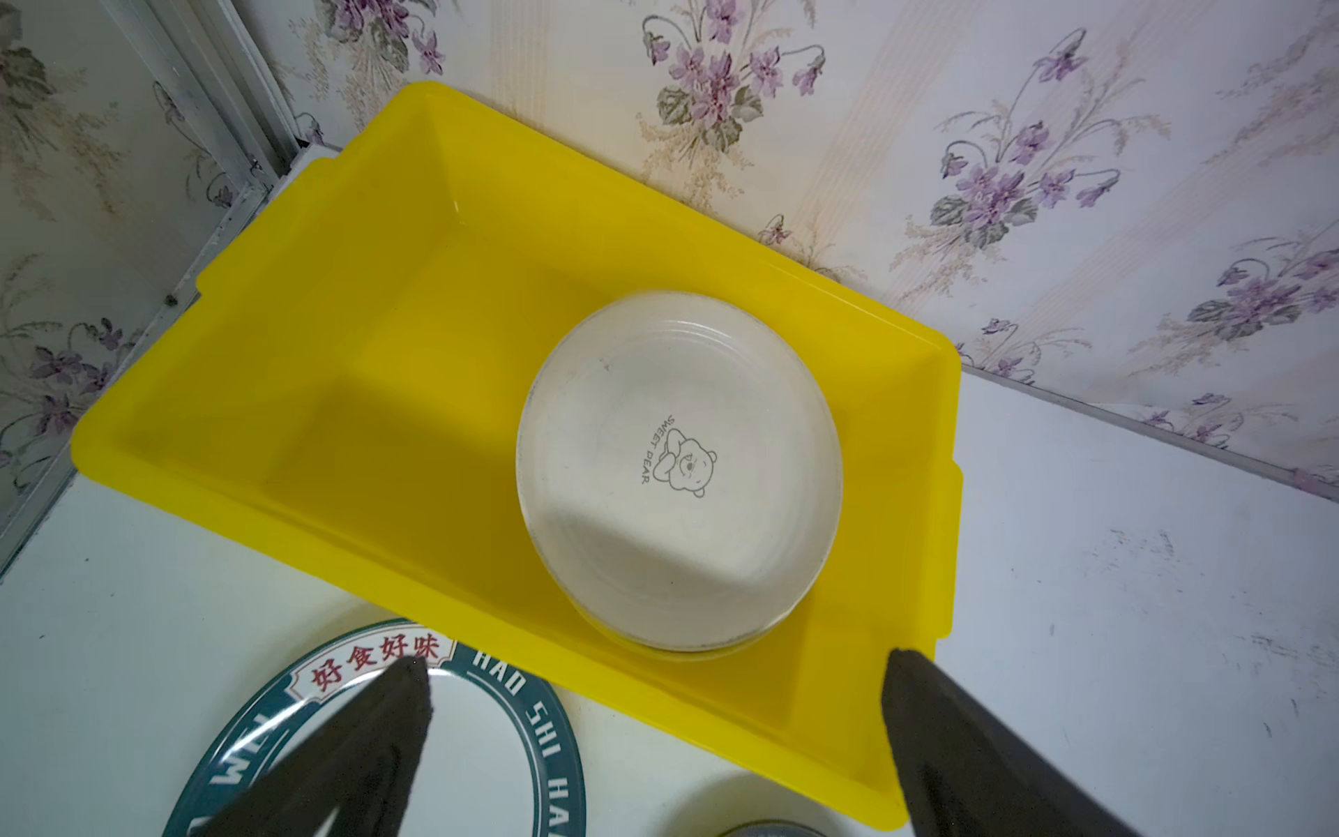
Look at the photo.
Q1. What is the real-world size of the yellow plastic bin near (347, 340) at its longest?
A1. ~0.376 metres

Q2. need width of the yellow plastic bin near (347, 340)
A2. ~0.239 metres

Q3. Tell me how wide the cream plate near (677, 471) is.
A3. ~0.195 metres

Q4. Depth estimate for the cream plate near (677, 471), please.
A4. ~0.299 metres

